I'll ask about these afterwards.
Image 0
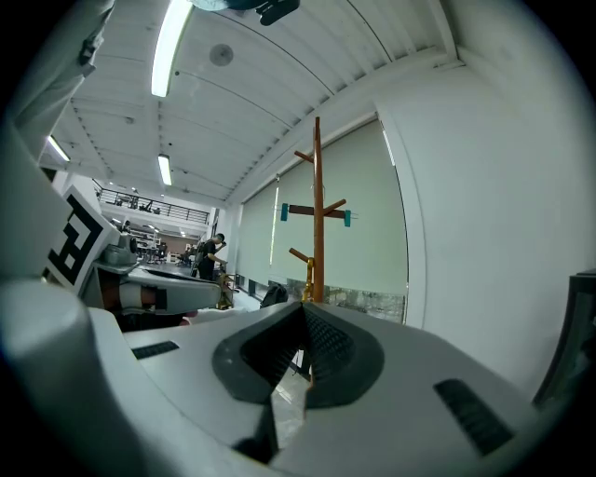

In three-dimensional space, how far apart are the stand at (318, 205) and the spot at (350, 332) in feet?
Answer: About 1.4 feet
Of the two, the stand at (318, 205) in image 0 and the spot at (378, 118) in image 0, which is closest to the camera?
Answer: The stand at (318, 205) in image 0
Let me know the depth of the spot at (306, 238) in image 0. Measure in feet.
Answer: About 5.1 feet
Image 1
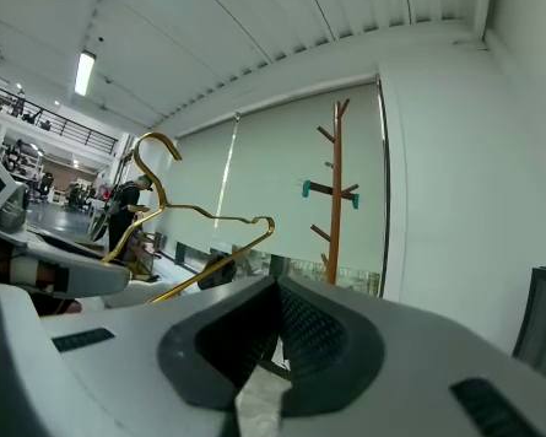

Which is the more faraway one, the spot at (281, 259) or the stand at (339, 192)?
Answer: The spot at (281, 259)
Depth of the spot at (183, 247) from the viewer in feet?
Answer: About 8.9 feet
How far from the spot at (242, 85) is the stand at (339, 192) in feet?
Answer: About 6.6 feet
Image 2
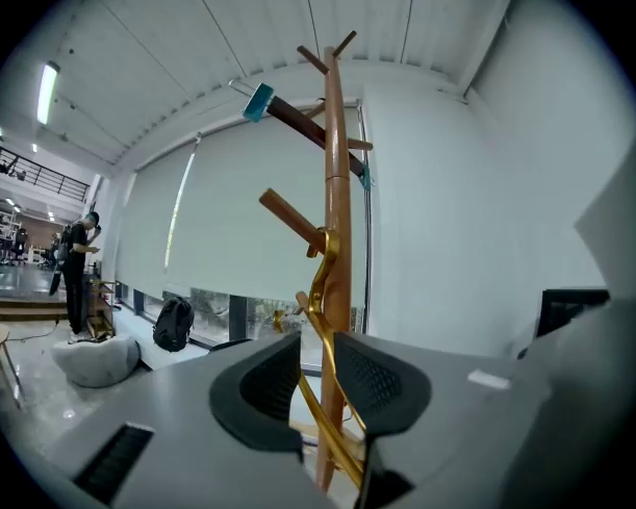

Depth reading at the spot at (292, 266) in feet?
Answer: About 3.2 feet
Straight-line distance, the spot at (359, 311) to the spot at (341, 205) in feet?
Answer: About 3.0 feet
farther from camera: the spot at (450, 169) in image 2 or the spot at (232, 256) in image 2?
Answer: The spot at (232, 256) in image 2
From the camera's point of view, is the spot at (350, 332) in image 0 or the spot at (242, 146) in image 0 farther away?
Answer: The spot at (242, 146) in image 0
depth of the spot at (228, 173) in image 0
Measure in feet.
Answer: About 9.0 feet
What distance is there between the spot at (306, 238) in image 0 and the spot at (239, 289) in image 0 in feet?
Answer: About 7.8 feet
